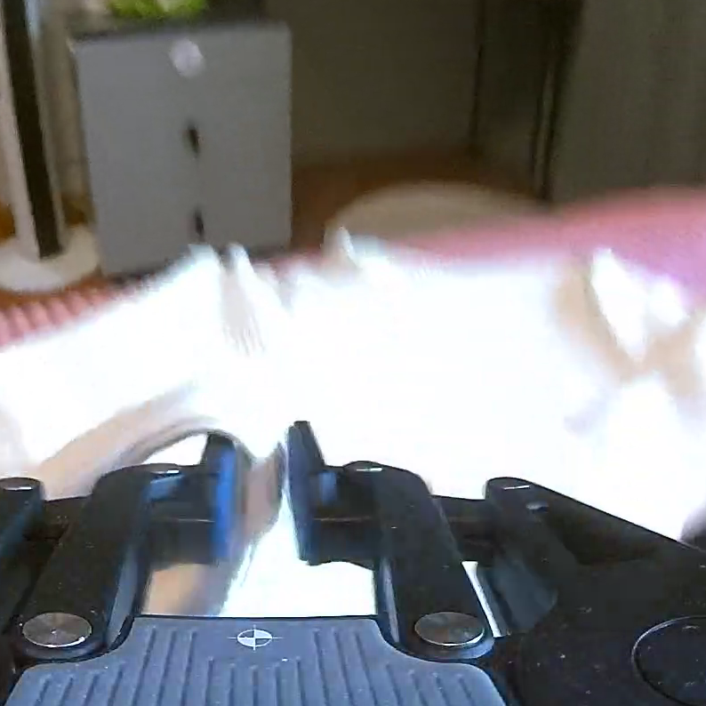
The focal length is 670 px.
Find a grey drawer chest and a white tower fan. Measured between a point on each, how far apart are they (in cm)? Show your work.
Grey drawer chest: pixel (183, 108), depth ≈ 120.0 cm
White tower fan: pixel (44, 256), depth ≈ 144.5 cm
Gap across the image ≈ 42.9 cm
Depth gap = 144.5 − 120.0 = 24.5 cm
Distance = √(gap across the image² + depth gap²) = √(42.9² + 24.5²) = 49.4 cm
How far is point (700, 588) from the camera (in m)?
0.06
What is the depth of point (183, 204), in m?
1.30
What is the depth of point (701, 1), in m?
1.01
